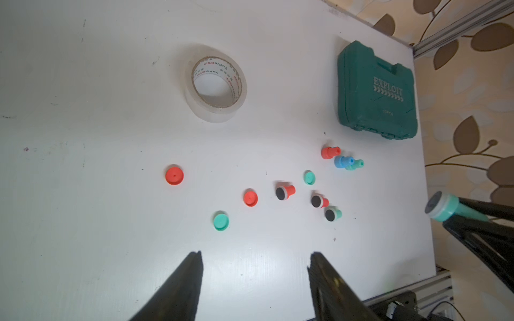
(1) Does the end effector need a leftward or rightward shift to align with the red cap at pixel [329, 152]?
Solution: right
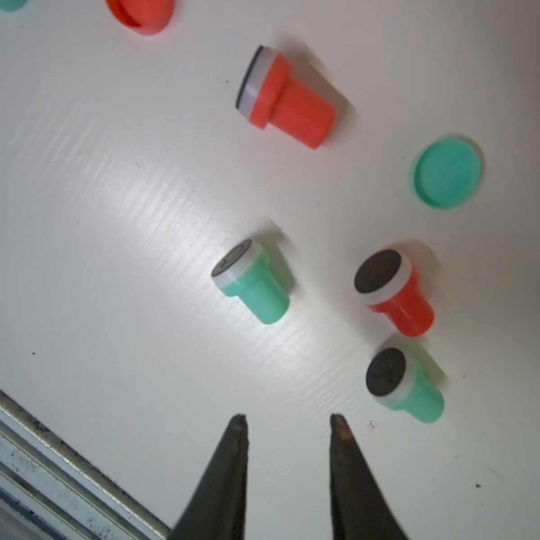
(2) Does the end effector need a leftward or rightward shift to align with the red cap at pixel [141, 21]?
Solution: left
